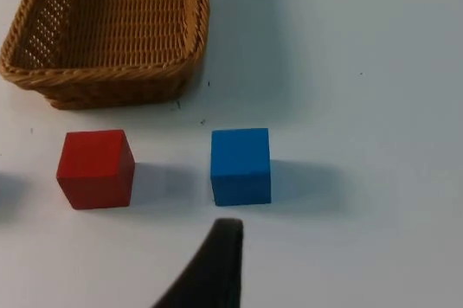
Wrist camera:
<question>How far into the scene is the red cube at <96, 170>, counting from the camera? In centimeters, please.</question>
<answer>The depth is 43.7 centimeters.</answer>
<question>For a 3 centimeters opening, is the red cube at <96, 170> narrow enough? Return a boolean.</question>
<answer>False</answer>
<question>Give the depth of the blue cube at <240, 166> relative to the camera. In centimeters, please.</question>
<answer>Estimated at 43.6 centimeters.</answer>
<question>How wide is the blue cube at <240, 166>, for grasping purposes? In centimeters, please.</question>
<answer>Just about 4.9 centimeters.</answer>
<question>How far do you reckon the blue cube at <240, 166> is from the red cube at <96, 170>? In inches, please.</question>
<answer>About 4.7 inches, straight-line.</answer>
